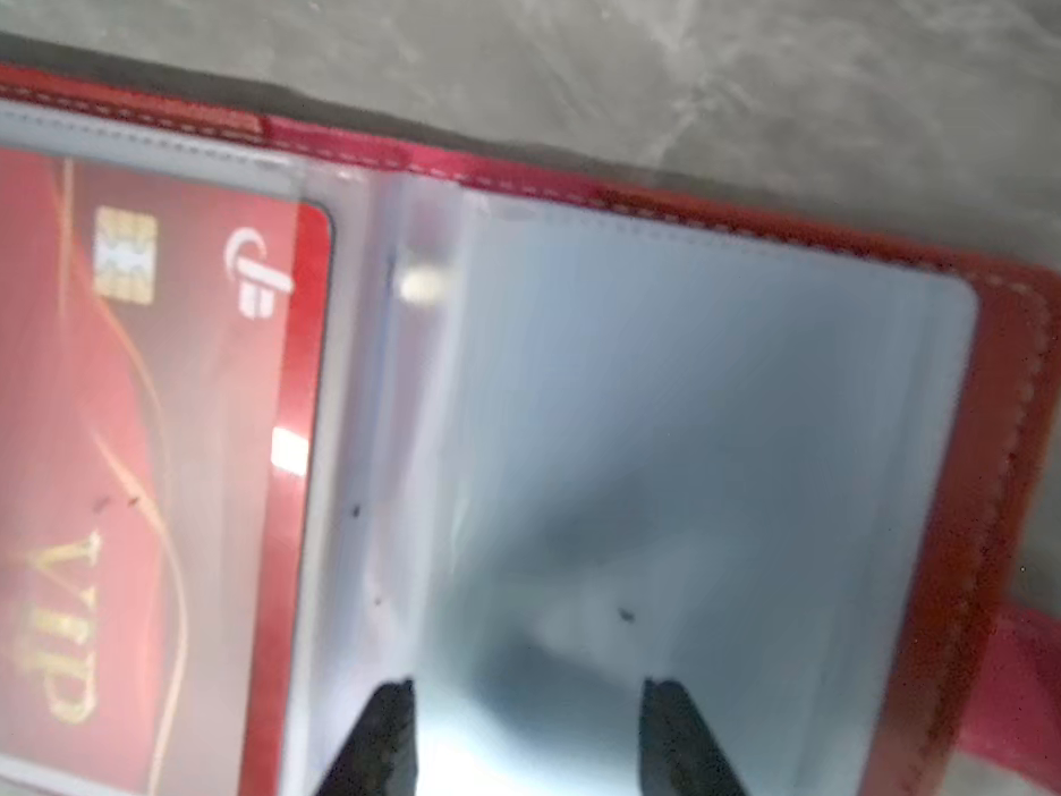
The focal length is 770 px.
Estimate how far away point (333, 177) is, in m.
0.098
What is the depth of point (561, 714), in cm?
10.7
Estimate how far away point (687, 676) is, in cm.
10.4
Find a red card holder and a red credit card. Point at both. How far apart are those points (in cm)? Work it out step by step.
Red card holder: pixel (1027, 329), depth ≈ 9.2 cm
Red credit card: pixel (135, 291), depth ≈ 10.4 cm
Difference across the image ≈ 11.2 cm
Depth difference = 10.4 - 9.2 = 1.2 cm
Straight-line distance = sqrt(difference across the image^2 + depth difference^2) = sqrt(11.2^2 + 1.2^2) = 11.3 cm
